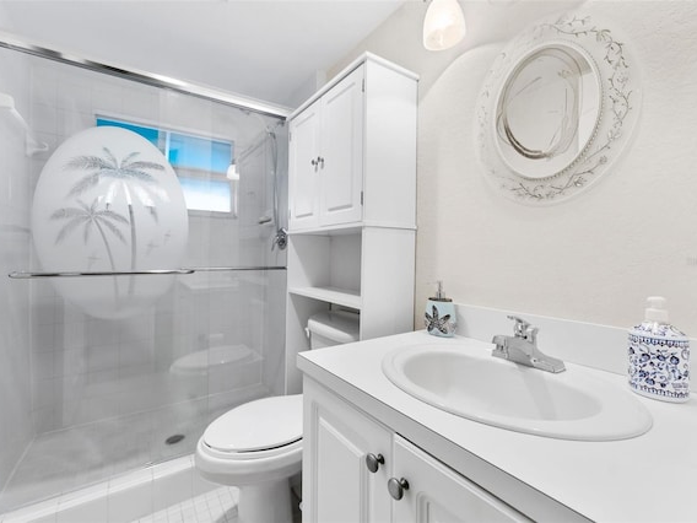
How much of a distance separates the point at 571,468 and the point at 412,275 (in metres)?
0.96

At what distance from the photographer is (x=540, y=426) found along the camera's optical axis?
543 millimetres

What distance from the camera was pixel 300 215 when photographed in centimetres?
166

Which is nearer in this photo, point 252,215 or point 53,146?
point 53,146

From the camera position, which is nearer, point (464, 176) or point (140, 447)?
point (464, 176)

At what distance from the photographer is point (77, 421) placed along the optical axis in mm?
1612

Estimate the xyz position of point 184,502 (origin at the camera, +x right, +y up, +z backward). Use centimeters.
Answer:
(-78, -115, -148)

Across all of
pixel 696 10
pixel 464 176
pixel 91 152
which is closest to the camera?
pixel 696 10

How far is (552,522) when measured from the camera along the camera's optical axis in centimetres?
40

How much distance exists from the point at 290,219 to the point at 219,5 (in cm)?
105

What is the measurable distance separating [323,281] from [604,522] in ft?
5.23

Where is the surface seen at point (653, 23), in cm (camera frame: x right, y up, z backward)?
(73, 57, -79)

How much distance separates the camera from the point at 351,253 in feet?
5.67

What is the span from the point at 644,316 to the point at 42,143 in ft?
7.65

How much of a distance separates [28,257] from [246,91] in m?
1.66

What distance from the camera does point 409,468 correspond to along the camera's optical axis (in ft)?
1.95

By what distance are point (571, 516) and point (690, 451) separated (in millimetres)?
292

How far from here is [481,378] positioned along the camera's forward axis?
0.94 m

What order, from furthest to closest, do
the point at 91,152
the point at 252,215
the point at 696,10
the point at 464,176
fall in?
the point at 252,215 > the point at 91,152 > the point at 464,176 > the point at 696,10

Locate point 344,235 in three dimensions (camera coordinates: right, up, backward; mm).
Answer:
(-28, 148, -1769)

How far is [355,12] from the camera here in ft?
5.04

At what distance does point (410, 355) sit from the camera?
3.07 ft

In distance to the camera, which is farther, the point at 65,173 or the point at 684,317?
the point at 65,173
